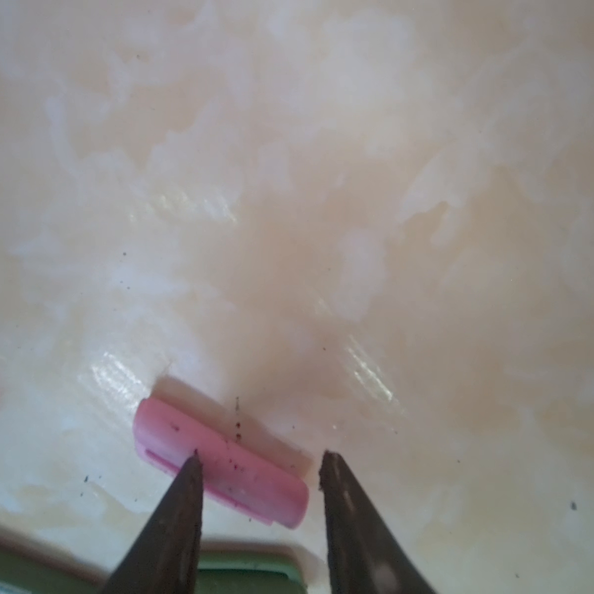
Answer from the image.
To line the gripper up with the lilac cap at pixel (x=220, y=464), it needs to move 0.5 inches left.
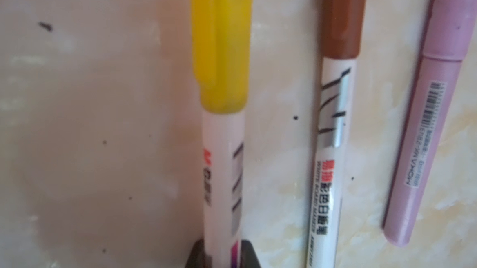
To line the gripper up with the lilac pen at pixel (x=437, y=94), it needs to move 3.2 inches right.
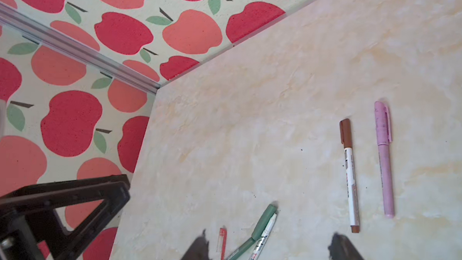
To line the gripper up with the yellow pen at pixel (x=255, y=254), it needs to move 0.7 inches left.
